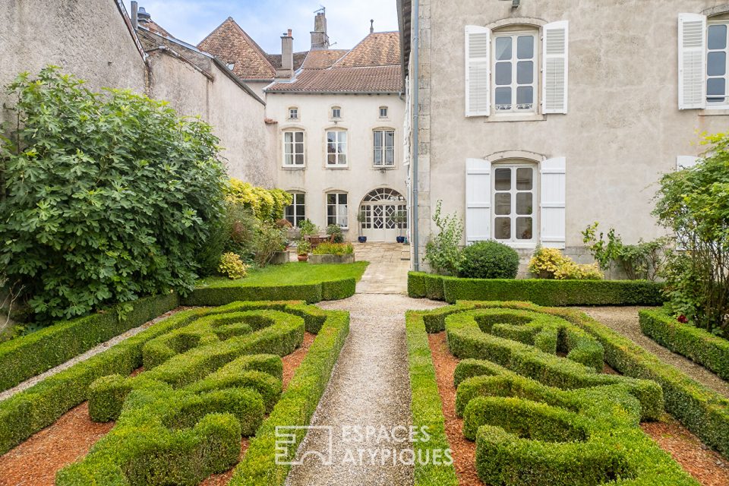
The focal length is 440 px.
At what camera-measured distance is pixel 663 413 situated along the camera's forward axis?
3814 millimetres

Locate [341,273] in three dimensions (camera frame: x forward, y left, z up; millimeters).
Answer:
(10164, 530, -704)

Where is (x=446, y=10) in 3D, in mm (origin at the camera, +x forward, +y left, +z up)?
(8977, -1664, 4702)

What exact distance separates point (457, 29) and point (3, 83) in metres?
7.66

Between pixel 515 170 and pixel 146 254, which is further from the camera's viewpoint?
pixel 515 170

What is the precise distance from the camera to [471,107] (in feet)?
29.6

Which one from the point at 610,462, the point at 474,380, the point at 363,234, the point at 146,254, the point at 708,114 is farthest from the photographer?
the point at 363,234

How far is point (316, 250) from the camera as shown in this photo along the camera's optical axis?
12.9 m

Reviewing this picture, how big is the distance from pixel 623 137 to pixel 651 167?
0.81 m

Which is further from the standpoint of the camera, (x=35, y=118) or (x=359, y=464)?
(x=35, y=118)

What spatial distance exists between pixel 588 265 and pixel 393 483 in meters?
6.97

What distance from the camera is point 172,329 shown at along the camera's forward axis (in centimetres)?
587

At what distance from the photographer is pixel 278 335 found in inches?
204

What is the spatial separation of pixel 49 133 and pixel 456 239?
693cm

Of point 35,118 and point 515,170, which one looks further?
point 515,170

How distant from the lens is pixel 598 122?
885cm

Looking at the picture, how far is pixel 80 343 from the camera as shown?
5465 mm

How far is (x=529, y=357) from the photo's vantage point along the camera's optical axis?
440 cm

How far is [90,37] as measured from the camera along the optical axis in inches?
289

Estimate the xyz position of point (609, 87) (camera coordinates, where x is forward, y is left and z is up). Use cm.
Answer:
(880, -485, 308)

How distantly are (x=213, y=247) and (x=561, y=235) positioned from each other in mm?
7111

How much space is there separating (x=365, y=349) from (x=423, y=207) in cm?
438

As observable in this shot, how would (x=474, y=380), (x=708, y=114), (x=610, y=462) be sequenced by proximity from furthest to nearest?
(x=708, y=114) > (x=474, y=380) > (x=610, y=462)
